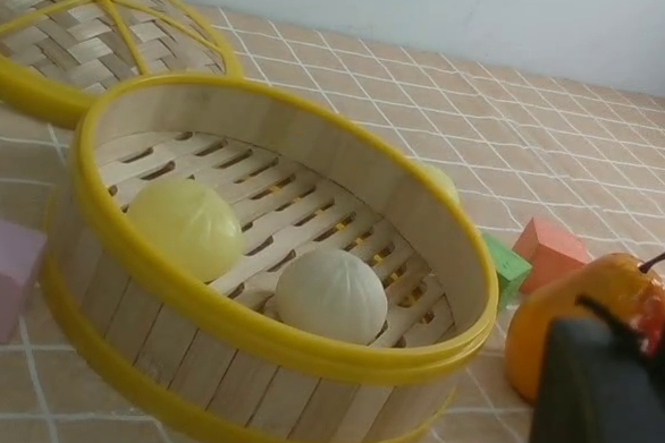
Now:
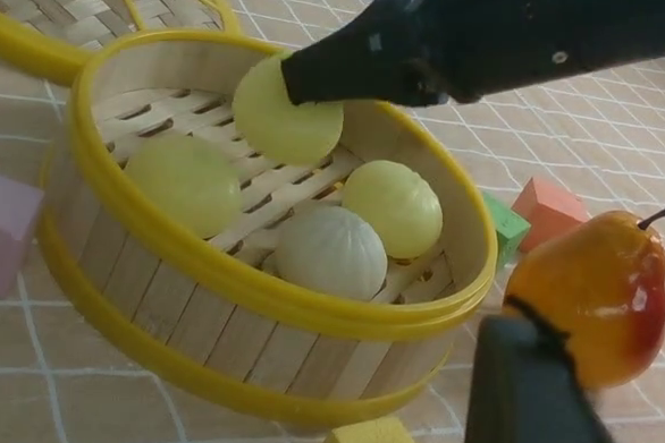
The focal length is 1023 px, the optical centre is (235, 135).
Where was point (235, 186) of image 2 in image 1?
[236, 228]
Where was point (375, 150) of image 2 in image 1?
[375, 191]
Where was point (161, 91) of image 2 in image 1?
[163, 133]
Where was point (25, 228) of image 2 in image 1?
[28, 272]
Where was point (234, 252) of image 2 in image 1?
[235, 295]
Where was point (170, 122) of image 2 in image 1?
[172, 165]
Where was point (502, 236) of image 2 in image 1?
[503, 277]
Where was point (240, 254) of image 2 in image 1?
[241, 297]
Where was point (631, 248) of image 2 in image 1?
[632, 291]
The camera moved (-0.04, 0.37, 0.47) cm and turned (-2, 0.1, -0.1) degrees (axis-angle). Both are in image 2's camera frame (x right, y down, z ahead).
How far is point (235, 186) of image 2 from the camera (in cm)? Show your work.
Same point in image 1: (236, 228)
Lens distortion: small
Corrected for the turn = (236, 228) rotated by (2, -0.1, 0.1) degrees = (234, 192)
Parallax in y = 192 - 186 = 6 px, too small to triangulate
Estimated depth ≈ 47.4 cm
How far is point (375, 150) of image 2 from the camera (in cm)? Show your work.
Same point in image 1: (375, 191)
Lens distortion: small
Corrected for the turn = (375, 191) rotated by (2, -0.1, 0.1) degrees = (373, 155)
Parallax in y = 155 - 150 = 5 px, too small to triangulate
Estimated depth ≈ 58.8 cm
